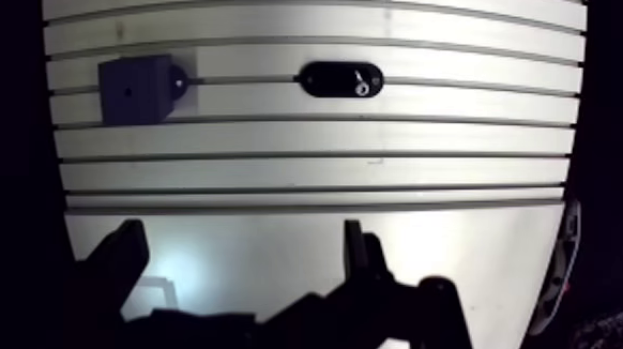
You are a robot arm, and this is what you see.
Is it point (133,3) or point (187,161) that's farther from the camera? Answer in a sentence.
Point (187,161) sits farther back.
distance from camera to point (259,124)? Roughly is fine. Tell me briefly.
Depth: 53 centimeters.
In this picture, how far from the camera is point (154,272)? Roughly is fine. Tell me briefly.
Roughly 58 centimeters from the viewpoint.
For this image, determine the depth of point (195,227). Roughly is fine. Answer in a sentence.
I'd say 56 centimeters.
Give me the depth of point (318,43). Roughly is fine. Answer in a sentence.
Its depth is about 50 centimeters.
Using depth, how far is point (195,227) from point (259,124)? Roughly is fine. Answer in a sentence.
They're about 17 centimeters apart.
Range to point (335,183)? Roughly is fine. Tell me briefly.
56 centimeters.
